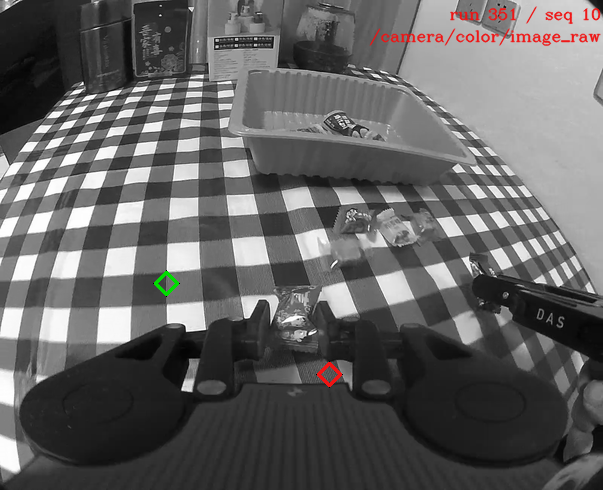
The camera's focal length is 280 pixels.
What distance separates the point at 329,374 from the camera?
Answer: 16.8 centimetres
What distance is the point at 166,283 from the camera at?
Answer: 19.3 centimetres
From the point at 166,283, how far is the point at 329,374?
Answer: 13.4 centimetres
